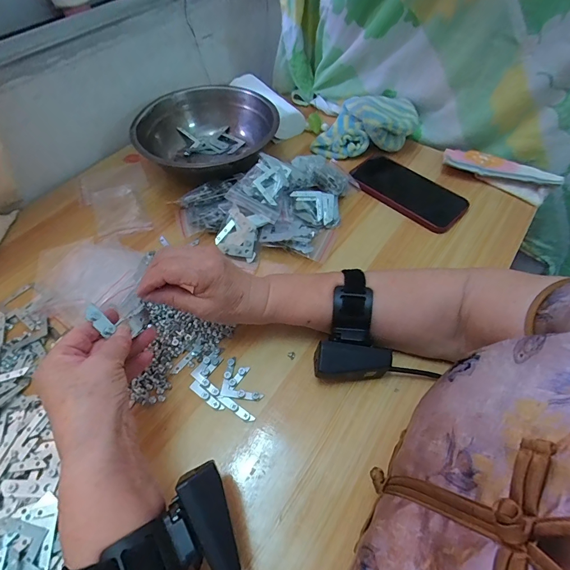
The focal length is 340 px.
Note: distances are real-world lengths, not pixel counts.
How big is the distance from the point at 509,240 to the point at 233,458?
0.42 meters

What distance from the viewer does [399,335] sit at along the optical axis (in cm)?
33.5

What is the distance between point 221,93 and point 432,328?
1.642 feet

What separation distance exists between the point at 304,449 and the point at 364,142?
450 millimetres

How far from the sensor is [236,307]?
31.3 centimetres

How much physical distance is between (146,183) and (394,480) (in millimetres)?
498

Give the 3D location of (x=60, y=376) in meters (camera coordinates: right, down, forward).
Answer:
(-0.158, 0.065, 0.242)

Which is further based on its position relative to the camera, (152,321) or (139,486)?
(152,321)

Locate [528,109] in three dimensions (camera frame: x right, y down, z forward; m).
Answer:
(0.347, -0.250, 0.489)

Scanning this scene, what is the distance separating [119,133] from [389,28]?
0.46m

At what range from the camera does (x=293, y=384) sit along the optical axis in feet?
1.12

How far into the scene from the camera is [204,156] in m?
0.57

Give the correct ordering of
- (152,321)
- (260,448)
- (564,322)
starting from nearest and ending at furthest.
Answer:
(564,322) < (260,448) < (152,321)

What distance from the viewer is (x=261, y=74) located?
29.08 inches

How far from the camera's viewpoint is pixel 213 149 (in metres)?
0.57

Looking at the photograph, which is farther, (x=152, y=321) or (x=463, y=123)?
(x=463, y=123)

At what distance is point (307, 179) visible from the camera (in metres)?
0.47

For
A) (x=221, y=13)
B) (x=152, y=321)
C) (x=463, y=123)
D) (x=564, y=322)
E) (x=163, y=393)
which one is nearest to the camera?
(x=564, y=322)

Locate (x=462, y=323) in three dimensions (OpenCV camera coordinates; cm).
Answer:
(16.2, 3.6, 31.4)

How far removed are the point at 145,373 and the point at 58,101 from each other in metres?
0.43

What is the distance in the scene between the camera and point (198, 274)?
29.4cm

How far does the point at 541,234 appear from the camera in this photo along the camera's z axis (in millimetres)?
580
